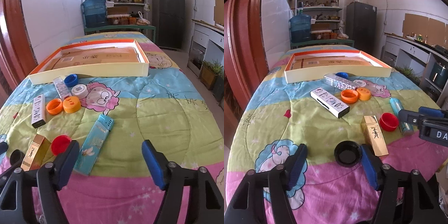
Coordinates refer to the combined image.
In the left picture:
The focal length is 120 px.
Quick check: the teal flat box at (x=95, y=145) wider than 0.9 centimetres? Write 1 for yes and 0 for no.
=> 1
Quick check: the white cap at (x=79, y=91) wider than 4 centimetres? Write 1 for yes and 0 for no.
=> 0
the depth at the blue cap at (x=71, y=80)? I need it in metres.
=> 0.238 metres
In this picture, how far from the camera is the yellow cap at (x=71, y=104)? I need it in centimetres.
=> 17.6 centimetres
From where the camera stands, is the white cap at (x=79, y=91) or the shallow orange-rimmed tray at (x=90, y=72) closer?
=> the white cap
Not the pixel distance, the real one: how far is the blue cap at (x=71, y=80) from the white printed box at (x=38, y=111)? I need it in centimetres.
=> 10.2 centimetres
